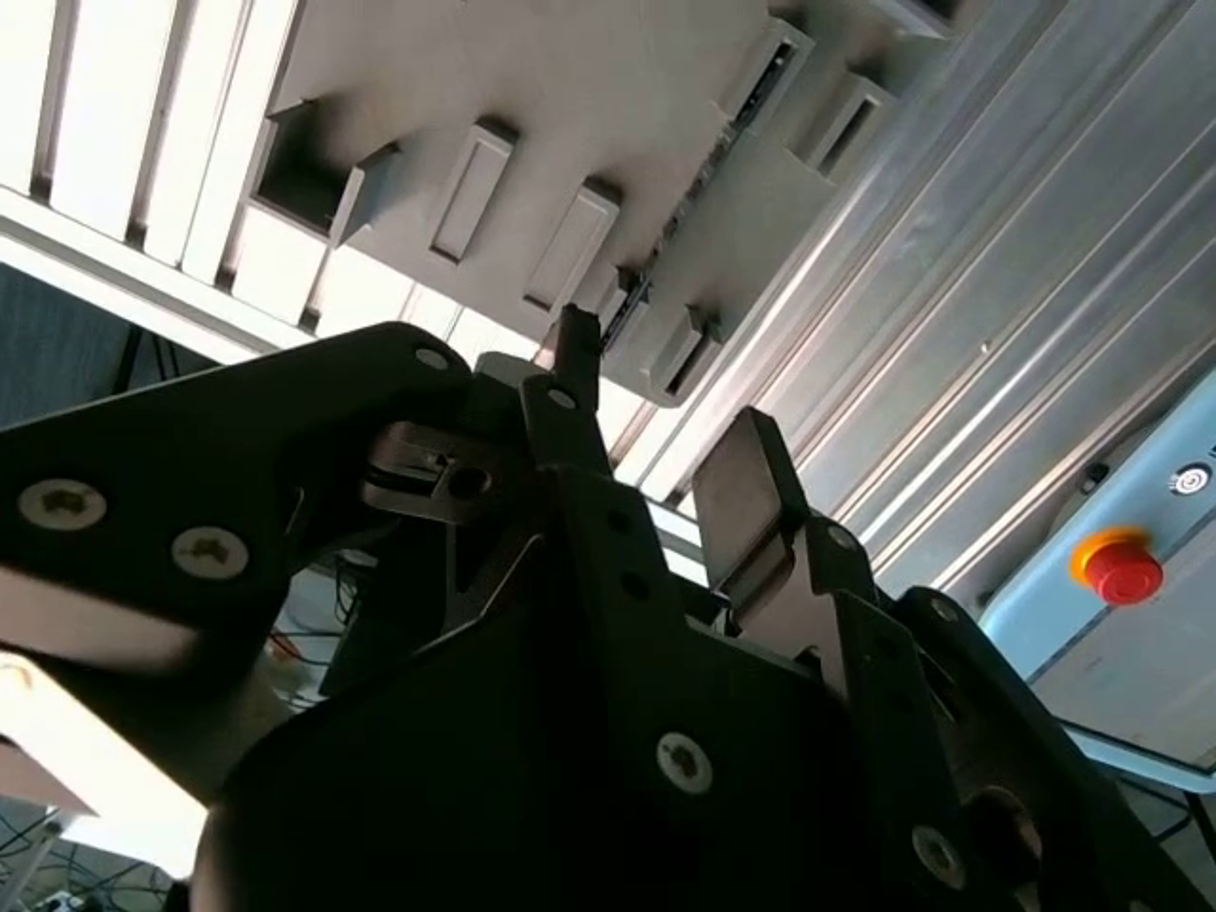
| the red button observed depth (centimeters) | 33.8 |
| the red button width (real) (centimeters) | 2.9 |
